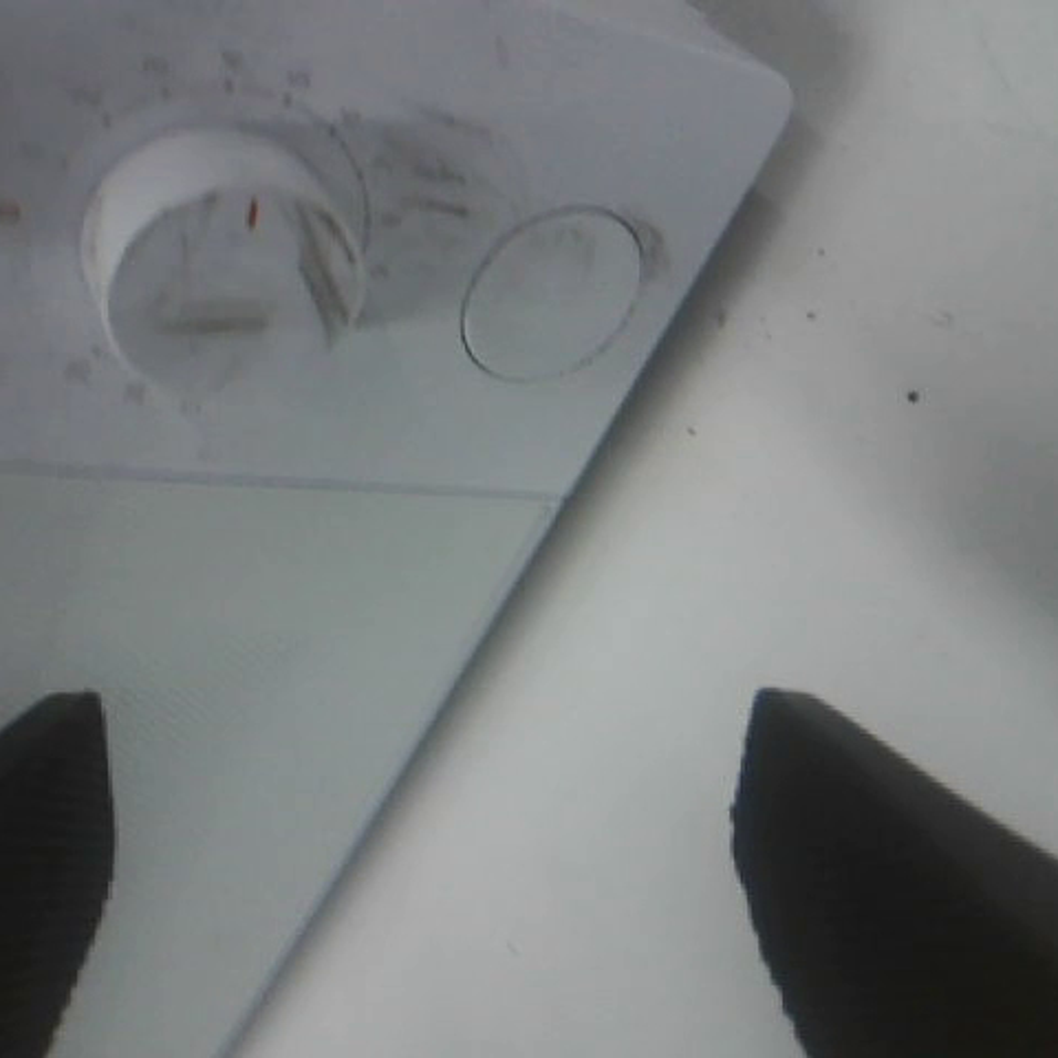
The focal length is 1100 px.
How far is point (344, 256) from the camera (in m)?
0.153
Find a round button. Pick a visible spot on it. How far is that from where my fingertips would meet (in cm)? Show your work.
Where the fingertips would meet: pixel (420, 772), depth: about 12.0 cm
Round button: pixel (552, 292), depth: about 19.2 cm
Ahead = object depth - fingertip depth = 19.2 - 12.0 = 7.2 cm
Right of the fingertips: about 2.3 cm
Down from the fingertips: about -6.5 cm
Straight-line distance = sqrt(ahead^2 + right^2 + down^2) = sqrt(7.2^2 + 2.3^2 + (-6.5)^2) = 10.0 cm
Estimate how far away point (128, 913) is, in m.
0.286
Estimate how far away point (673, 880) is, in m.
0.223
